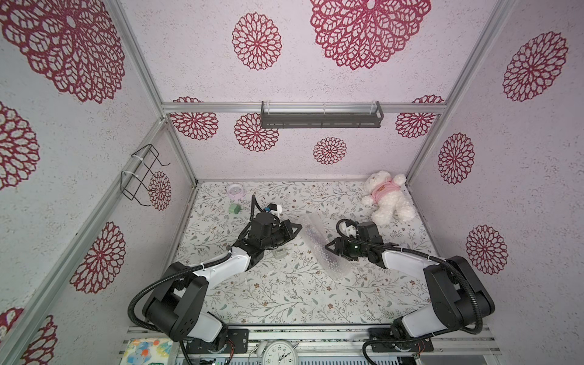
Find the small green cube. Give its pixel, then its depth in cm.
(233, 208), 109.4 cm
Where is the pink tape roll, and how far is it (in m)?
(236, 193), 1.151 m
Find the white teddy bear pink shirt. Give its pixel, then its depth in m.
(384, 192), 1.070 m
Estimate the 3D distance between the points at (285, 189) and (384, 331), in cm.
75.6
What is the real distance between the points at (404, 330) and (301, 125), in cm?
77.8
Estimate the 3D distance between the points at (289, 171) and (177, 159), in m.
0.566
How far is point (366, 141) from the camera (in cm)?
110.5
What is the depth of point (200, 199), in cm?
117.0
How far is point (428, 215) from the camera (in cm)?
113.0
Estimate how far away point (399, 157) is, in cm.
116.4
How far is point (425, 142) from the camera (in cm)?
108.5
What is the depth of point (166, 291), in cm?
45.2
